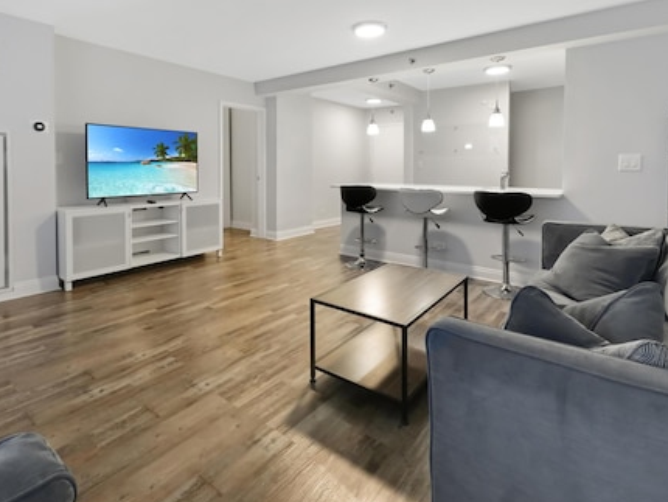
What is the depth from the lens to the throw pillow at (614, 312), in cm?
136.7
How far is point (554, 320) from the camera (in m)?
1.19
